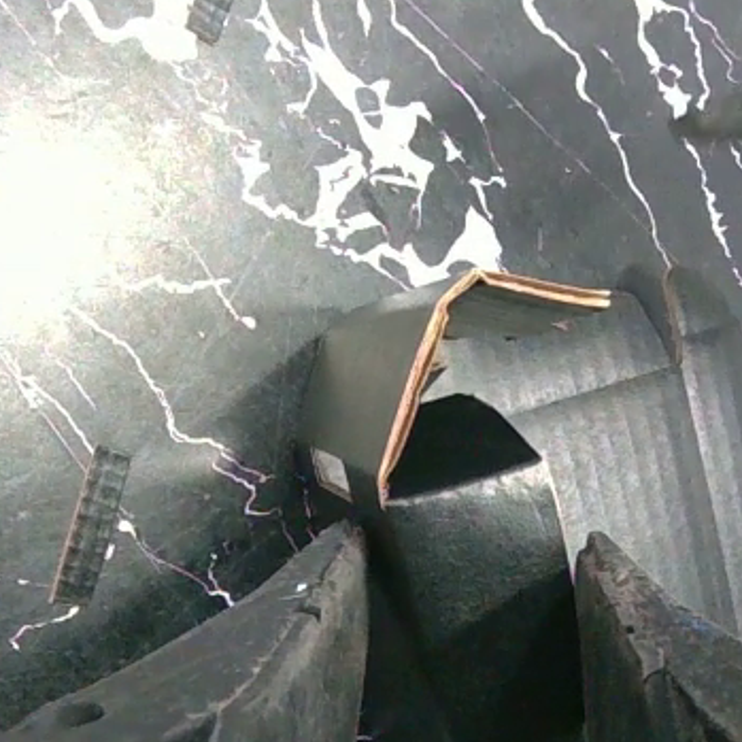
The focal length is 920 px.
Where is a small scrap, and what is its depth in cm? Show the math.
Pixel: (103, 492)
Edge pixels: (69, 602), (115, 452)
Apparent span = √((115 - 69)² + (602 - 452)²) = 157 px
Actual span ≈ 2.9 cm
Depth = focal length · actual span / apparent span = 920 · 2.9 / 157 = 17.0 cm
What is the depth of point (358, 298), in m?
0.205
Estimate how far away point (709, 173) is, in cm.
27.2
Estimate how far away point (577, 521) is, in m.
0.240
